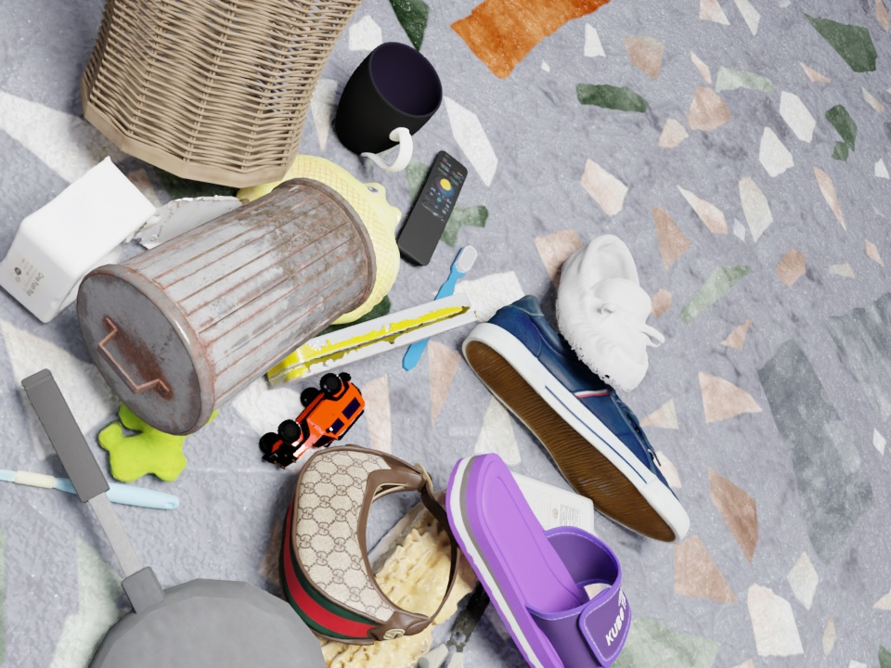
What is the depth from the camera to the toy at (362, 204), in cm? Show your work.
Edges: (291, 166), (388, 293)
Actual span across the line of sight ≈ 14.8 cm
Apparent span = √((388 − 291)² + (293 − 166)²) = 160 px
Focal length ≈ 850 px
Distance = focal length × actual span / apparent span = 850 × 14.8 / 160 = 78.6 cm
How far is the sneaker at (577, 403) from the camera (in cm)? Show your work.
Edges: (490, 318), (680, 540)
Actual span across the line of sight ≈ 29.4 cm
Apparent span = √((680 − 490)² + (540 − 318)²) = 292 px
Distance = focal length × actual span / apparent span = 850 × 29.4 / 292 = 85.6 cm
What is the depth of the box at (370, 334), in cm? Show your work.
Edges: (267, 371), (471, 305)
Actual span across the line of sight ≈ 19.4 cm
Apparent span = √((471 − 267)² + (371 − 305)²) = 214 px
Distance = focal length × actual span / apparent span = 850 × 19.4 / 214 = 77.1 cm
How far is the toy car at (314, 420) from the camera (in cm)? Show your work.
Edges: (349, 374), (270, 462)
Actual span across the line of sight ≈ 10.1 cm
Apparent span = √((349 − 270)² + (462 − 374)²) = 118 px
Distance = focal length × actual span / apparent span = 850 × 10.1 / 118 = 72.8 cm
